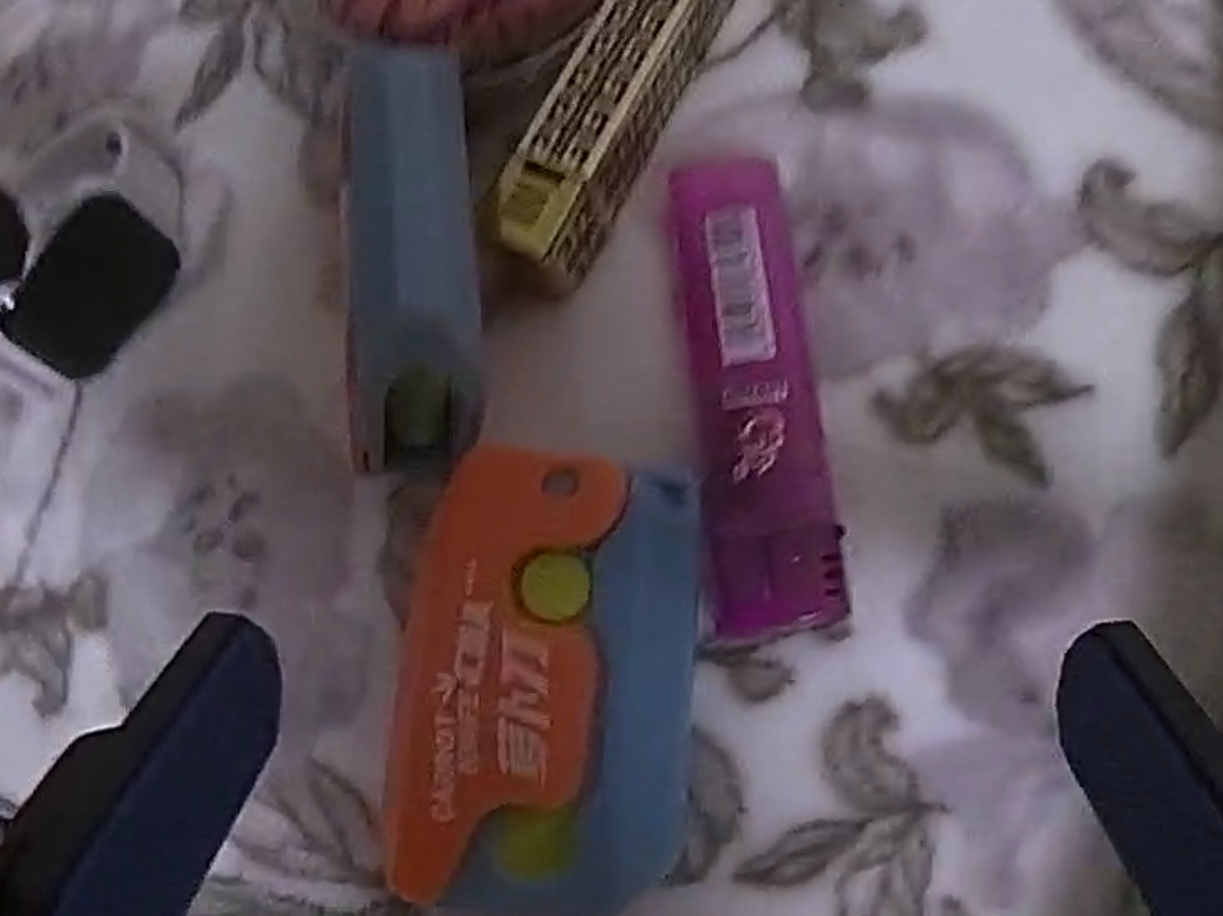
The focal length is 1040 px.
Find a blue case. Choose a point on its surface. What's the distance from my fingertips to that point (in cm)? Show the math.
Where the fingertips would meet: pixel (668, 617), depth ≈ 12.9 cm
Blue case: pixel (409, 260), depth ≈ 14.4 cm
Forward = object depth − fingertip depth = 14.4 − 12.9 = 1.5 cm
Right of the fingertips ≈ -3.7 cm
Down from the fingertips ≈ -4.7 cm
Total distance = √(forward² + right² + down²) = √(1.5² + (-3.7)² + (-4.7)²) = 6.2 cm
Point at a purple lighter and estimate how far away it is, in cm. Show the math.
Position in the image: (753, 394)
Edge pixels: (693, 406), (816, 393)
Apparent span = √((816 − 693)² + (406 − 393)²) = 124 px
Physical span ≈ 1.9 cm
Distance = focal length × physical span / apparent span = 1040 × 1.9 / 124 = 15.9 cm
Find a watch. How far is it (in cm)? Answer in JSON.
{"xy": [91, 260], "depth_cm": 18.0}
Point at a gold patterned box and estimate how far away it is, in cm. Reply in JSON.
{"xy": [619, 92], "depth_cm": 17.3}
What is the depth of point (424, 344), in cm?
14.2
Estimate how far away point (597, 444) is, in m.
0.172
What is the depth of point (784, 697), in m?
0.151
